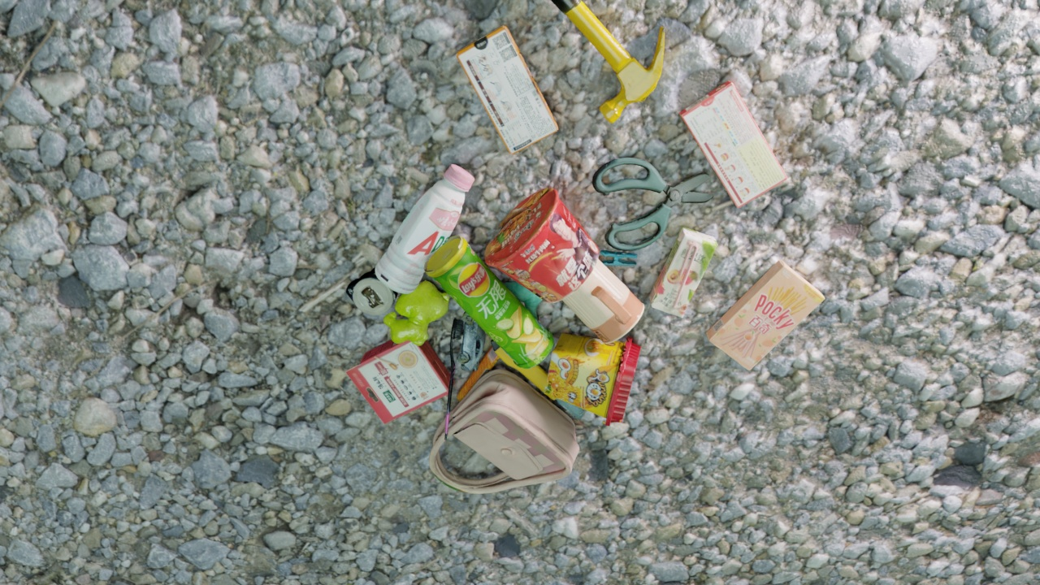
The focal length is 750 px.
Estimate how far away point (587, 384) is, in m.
1.065
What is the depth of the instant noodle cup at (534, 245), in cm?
103.3
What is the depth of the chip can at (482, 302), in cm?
106.7
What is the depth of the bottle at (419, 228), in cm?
106.4
